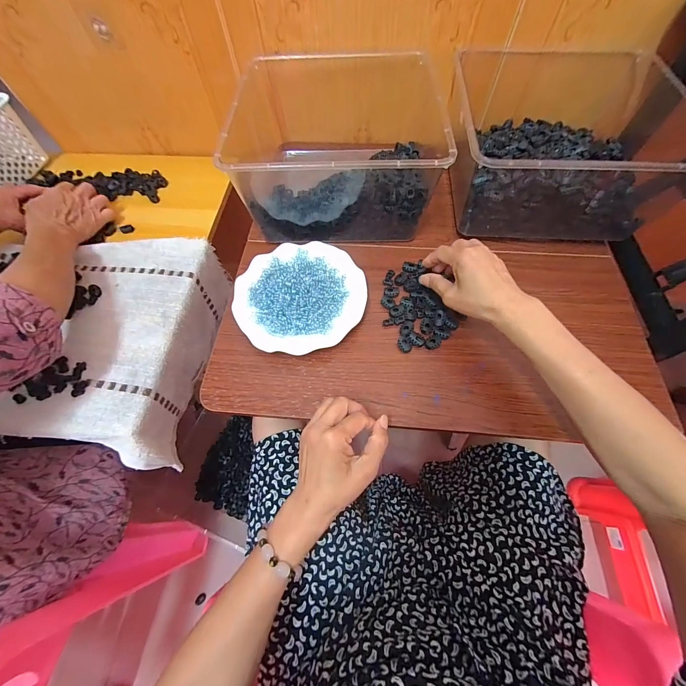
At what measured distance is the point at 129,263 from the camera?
51.3cm

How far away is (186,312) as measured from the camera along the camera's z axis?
0.485m

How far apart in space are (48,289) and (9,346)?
4.13 inches

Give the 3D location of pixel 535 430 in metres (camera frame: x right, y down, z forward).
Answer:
(0.226, 0.103, 0.350)

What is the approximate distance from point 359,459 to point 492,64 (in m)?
0.648

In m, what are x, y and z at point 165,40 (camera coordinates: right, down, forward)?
(-0.288, -0.493, 0.485)

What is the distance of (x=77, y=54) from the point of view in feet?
1.657

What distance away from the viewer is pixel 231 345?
0.414 meters

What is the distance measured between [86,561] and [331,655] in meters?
0.362

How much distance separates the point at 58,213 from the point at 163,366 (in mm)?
307

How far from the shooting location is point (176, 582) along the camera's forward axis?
69.2cm

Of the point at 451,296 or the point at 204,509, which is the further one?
the point at 204,509

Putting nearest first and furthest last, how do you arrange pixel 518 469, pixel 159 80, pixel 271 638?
pixel 271 638 → pixel 518 469 → pixel 159 80

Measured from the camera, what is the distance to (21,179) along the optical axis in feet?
1.992

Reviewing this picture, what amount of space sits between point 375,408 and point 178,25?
2.174ft

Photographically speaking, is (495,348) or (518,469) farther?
(518,469)

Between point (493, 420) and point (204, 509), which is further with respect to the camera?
point (204, 509)

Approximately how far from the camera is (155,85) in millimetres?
538

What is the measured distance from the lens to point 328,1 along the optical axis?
443mm

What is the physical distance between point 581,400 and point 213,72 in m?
0.733

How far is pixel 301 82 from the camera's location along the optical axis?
1.787 ft

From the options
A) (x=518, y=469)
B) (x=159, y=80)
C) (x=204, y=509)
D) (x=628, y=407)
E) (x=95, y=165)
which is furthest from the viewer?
(x=204, y=509)

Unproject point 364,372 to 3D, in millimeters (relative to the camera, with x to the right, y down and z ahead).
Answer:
(28, 39, 395)
